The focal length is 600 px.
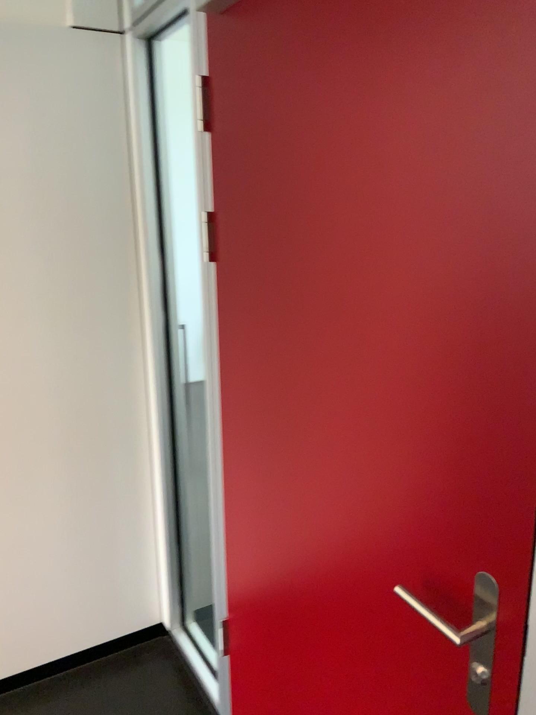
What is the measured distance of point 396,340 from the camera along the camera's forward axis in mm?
913

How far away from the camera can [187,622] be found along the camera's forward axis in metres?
2.24

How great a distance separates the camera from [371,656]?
1.09 metres

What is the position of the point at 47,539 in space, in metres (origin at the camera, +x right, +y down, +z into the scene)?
(-0.74, 0.64, 2.02)

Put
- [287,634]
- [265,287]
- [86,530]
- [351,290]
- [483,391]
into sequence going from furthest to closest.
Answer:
1. [86,530]
2. [287,634]
3. [265,287]
4. [351,290]
5. [483,391]

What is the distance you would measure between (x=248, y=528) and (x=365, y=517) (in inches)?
22.4

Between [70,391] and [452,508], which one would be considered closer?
[452,508]

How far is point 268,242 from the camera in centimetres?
123

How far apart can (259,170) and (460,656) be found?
96 cm

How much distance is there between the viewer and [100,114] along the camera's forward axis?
184 cm

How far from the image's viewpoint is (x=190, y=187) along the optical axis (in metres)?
1.85

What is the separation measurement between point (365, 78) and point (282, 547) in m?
1.01

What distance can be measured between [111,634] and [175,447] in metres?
0.76

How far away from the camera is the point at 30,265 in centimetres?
182

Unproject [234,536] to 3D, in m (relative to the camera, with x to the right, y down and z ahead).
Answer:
(-0.09, 0.51, 1.62)

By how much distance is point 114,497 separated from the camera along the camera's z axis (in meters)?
2.12

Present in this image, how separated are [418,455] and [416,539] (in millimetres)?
140

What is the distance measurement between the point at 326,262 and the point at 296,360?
0.74 feet

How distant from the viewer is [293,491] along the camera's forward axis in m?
1.29

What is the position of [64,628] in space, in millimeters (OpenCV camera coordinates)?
(-720, 990, 2117)

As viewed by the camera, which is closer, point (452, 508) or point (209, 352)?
point (452, 508)

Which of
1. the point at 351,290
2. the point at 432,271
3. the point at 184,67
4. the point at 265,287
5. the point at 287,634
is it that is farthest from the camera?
the point at 184,67

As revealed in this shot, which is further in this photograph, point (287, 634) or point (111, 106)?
point (111, 106)
